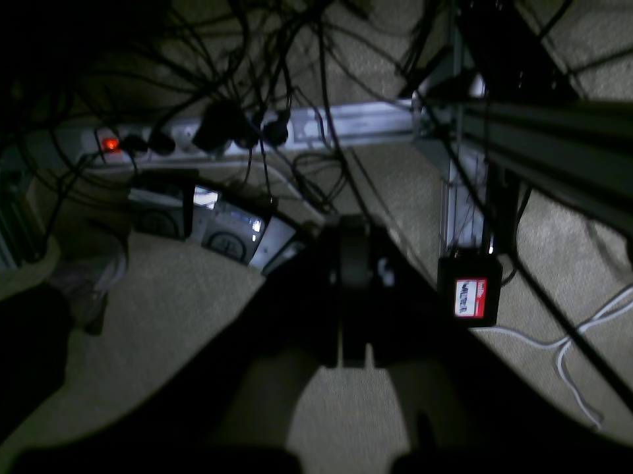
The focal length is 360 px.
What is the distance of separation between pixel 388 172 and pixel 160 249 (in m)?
0.444

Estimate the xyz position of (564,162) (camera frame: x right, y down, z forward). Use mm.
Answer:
(157, -47, 213)

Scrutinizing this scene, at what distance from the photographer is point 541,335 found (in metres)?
0.696

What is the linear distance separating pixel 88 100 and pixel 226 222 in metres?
0.279

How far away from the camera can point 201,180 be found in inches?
23.34

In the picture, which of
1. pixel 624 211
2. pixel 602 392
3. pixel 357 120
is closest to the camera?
pixel 624 211

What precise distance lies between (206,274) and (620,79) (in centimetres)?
79.5

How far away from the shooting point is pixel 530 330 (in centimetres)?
69.6

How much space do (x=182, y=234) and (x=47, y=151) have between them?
0.242 meters

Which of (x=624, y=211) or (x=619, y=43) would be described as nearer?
(x=624, y=211)

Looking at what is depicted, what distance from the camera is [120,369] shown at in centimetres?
84.3

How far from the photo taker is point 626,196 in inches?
6.79

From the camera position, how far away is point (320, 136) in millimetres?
528

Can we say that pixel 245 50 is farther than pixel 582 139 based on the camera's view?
Yes

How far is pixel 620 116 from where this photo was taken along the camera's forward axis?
17.6cm

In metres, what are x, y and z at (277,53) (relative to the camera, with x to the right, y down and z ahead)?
(-0.055, -0.264, 0.524)

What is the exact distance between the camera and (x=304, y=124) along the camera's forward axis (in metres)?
0.526

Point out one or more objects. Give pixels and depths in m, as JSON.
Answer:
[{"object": "power strip", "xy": [184, 139], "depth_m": 0.537}]
